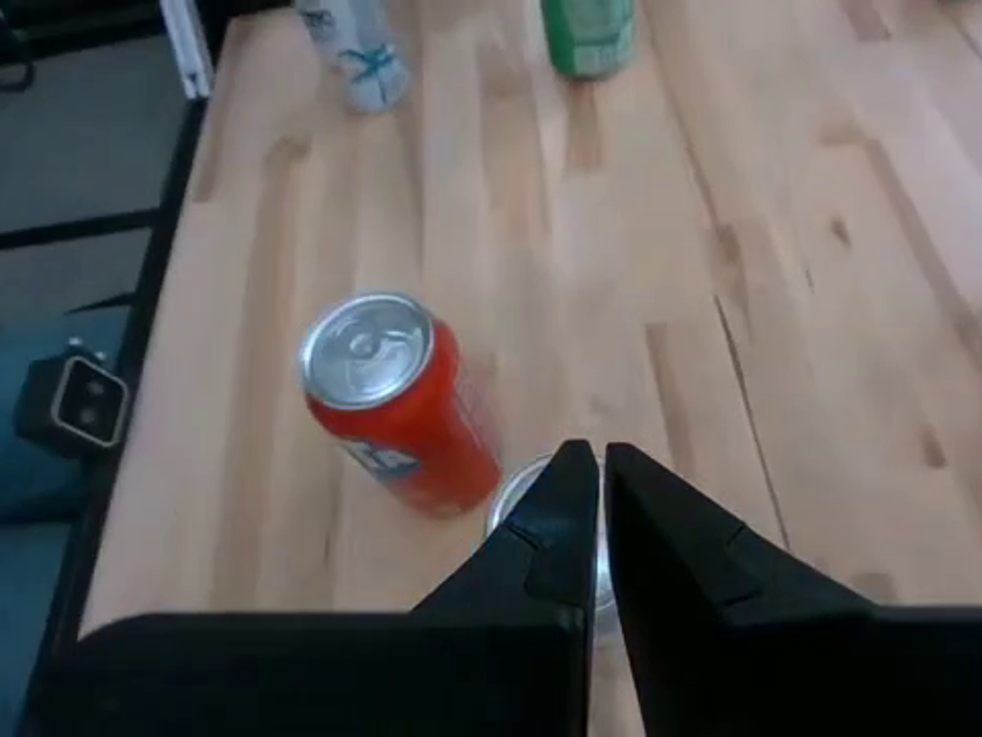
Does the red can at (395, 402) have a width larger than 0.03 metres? Yep
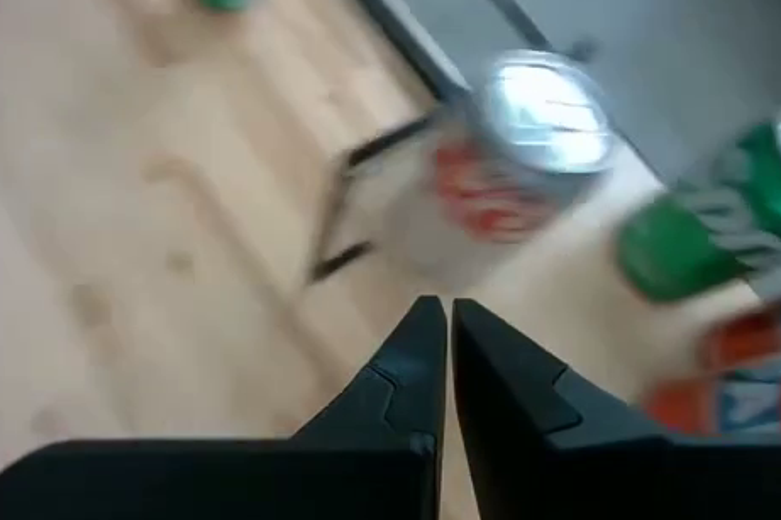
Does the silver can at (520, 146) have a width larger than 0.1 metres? Nope
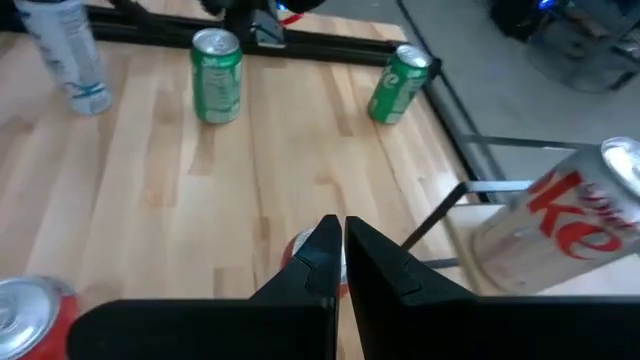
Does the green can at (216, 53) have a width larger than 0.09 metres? Nope
